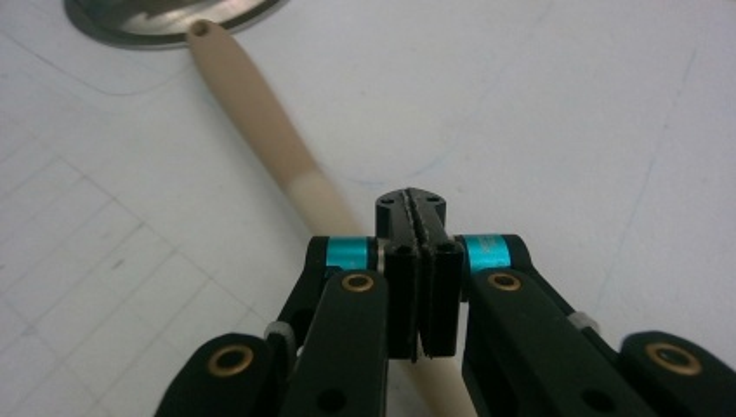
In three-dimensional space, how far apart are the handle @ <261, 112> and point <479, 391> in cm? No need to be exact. 13
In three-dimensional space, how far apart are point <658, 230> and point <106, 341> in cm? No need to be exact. 19
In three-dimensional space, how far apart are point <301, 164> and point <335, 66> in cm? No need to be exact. 6
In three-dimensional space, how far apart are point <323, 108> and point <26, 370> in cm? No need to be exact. 14
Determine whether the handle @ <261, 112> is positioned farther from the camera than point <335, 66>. No.
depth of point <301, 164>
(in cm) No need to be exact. 15
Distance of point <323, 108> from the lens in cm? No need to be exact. 17
